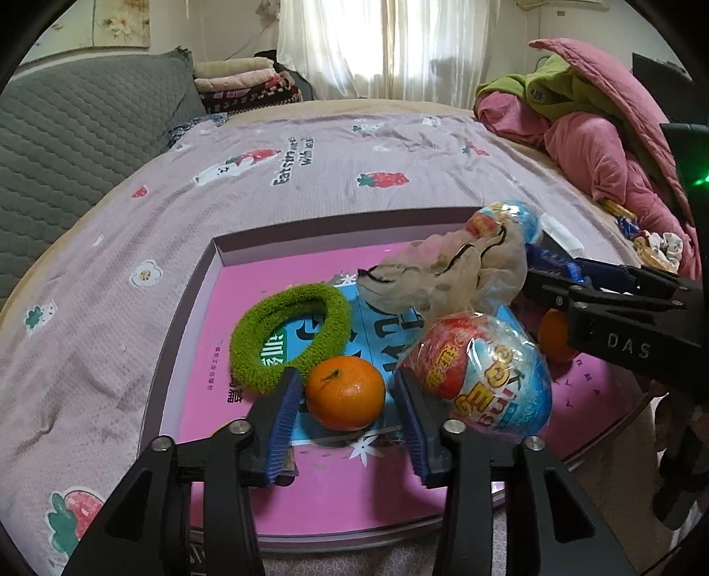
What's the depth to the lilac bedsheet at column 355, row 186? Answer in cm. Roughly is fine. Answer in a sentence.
Relative to the camera, the lilac bedsheet at column 355, row 186 sits at a depth of 34 centimeters.
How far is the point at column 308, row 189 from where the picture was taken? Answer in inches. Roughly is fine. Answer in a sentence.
The distance between the lens and the point at column 308, row 189 is 13 inches.
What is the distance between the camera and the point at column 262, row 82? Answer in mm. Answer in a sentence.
Along the camera's viewing axis, the point at column 262, row 82 is 1213 millimeters out.
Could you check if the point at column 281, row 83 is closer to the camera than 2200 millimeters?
Yes
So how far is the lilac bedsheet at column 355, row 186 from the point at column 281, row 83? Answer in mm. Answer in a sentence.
The actual distance between the lilac bedsheet at column 355, row 186 and the point at column 281, row 83 is close to 1634 millimeters.
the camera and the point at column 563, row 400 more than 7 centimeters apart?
Yes
